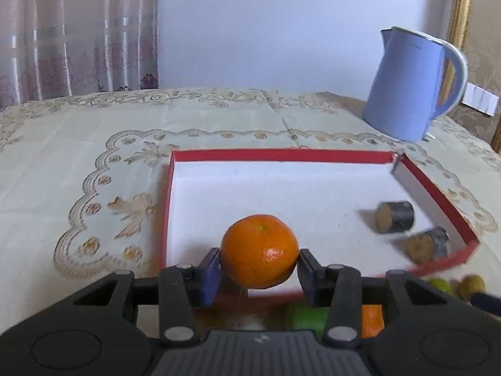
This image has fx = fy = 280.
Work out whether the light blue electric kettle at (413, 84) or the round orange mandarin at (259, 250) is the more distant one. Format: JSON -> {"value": "light blue electric kettle"}
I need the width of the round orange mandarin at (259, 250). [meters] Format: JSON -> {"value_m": 0.04}
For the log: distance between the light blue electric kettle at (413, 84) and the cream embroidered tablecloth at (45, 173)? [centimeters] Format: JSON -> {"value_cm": 64}
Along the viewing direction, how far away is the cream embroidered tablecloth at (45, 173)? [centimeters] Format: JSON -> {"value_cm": 29}
